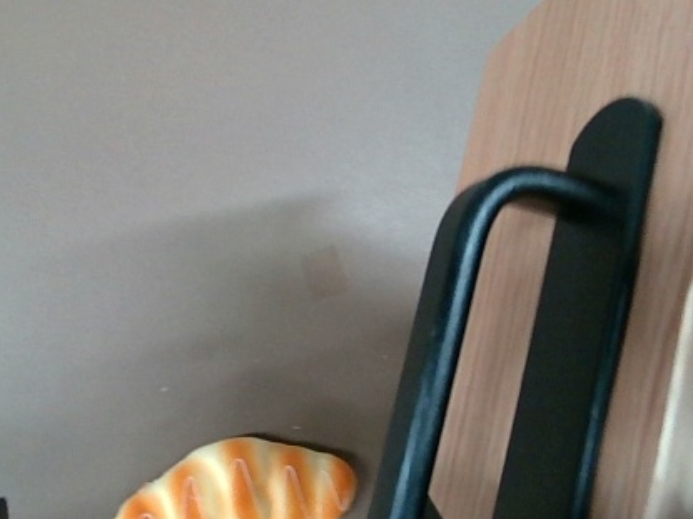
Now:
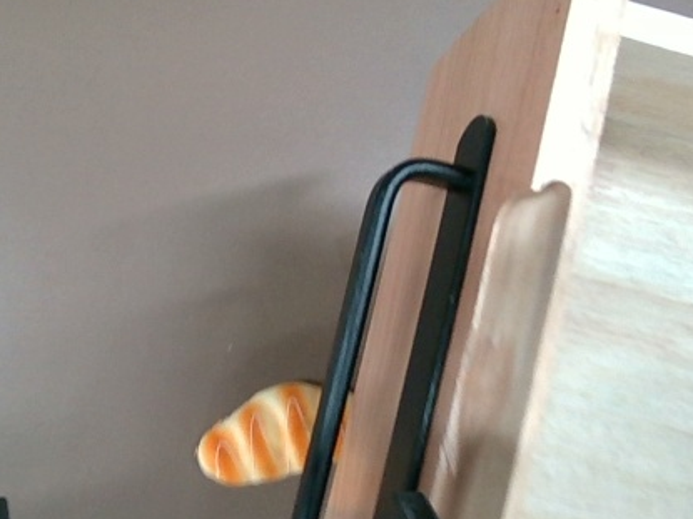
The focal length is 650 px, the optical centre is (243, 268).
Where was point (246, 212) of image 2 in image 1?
[193, 222]
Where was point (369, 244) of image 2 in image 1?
moved
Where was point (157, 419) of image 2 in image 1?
[69, 478]
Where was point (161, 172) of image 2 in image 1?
[89, 168]
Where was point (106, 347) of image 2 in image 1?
[8, 384]
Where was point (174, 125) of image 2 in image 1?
[109, 111]
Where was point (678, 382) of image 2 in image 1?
out of view
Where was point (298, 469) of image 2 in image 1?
out of view
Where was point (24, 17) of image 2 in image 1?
out of view
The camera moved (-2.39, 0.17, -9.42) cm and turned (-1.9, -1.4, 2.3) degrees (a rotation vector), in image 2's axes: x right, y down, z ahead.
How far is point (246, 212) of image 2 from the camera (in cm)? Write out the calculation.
Same point in image 1: (193, 222)
Lens distortion: small
With the camera's turn undone = (193, 222) rotated by (1.9, 1.4, -2.3) degrees = (207, 202)
Disparity in x = 207 - 246 = -39 px
Pixels from centre = 207 - 243 = -36 px
Depth = (focal length * move right - pixels from centre * move ahead) / disparity = (650 * (-2.39) - (-36) * (-9.42)) / (-39) = (-1553.5 - 339.12) / (-39) = -1892.62 / (-39) = 48.5 cm
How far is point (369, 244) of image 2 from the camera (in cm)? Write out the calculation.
Same point in image 1: it moved, so can't triangulate
Depth by eye: about 22.6 cm
